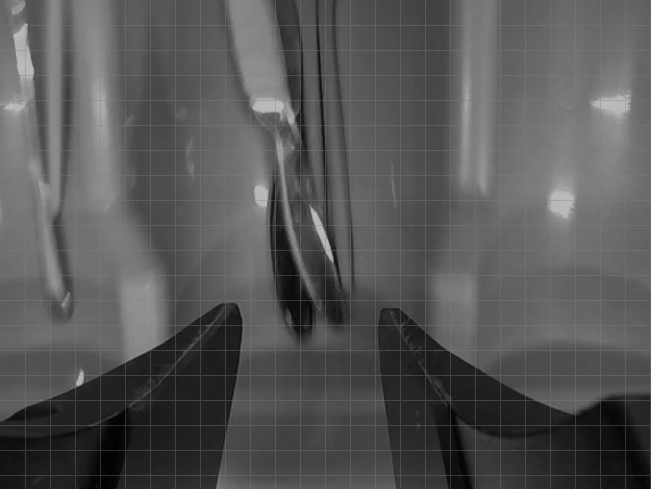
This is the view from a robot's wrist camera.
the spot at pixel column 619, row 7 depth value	21.2 cm.
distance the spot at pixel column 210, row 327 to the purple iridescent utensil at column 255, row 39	14.0 cm.
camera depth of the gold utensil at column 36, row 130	22.2 cm.
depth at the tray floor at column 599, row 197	22.4 cm.
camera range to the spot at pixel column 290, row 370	22.6 cm.
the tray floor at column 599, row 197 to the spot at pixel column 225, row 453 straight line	18.6 cm.
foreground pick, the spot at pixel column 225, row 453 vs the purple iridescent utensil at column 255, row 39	The spot at pixel column 225, row 453.
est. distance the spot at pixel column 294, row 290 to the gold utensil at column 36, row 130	13.0 cm.
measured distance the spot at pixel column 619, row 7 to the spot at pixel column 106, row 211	21.5 cm.
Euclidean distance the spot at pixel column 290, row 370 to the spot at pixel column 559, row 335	12.5 cm.
